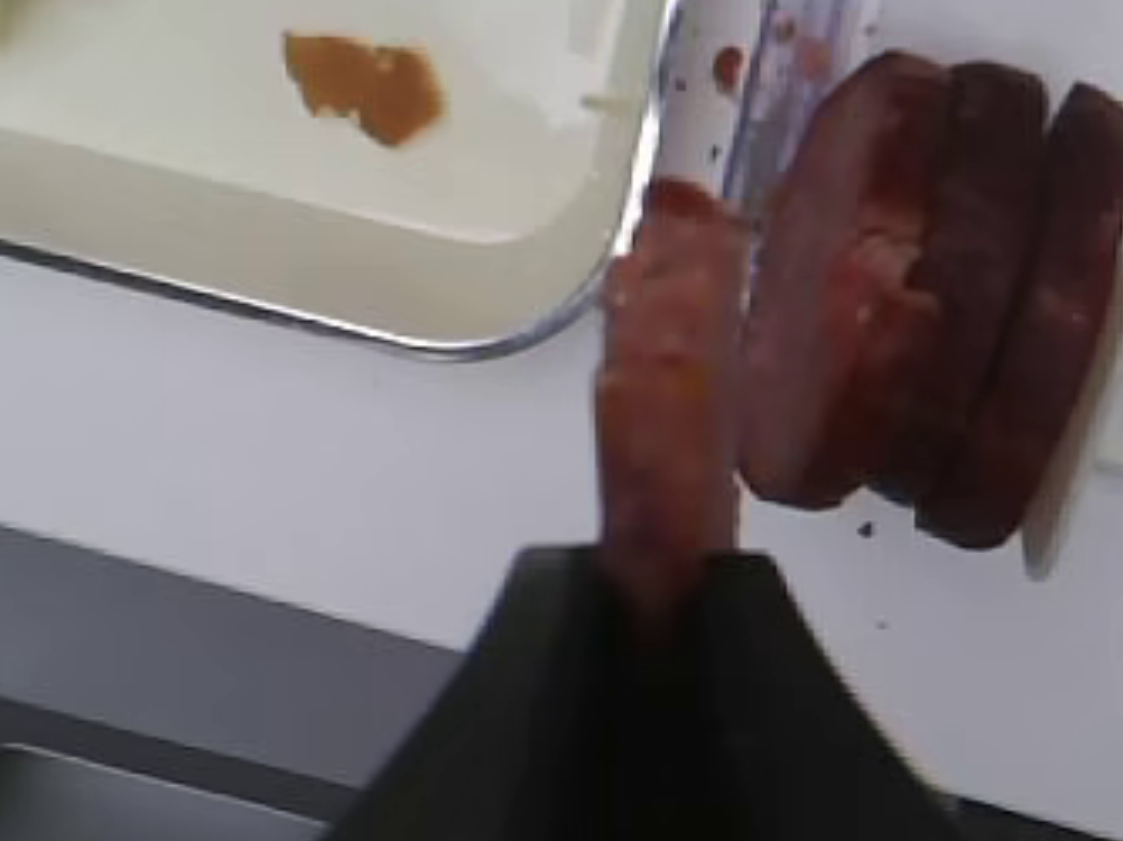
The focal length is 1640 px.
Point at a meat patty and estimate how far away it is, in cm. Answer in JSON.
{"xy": [1050, 344], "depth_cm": 18.7}
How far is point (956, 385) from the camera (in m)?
0.188
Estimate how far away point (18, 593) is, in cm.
54.5
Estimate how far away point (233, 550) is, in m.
0.276
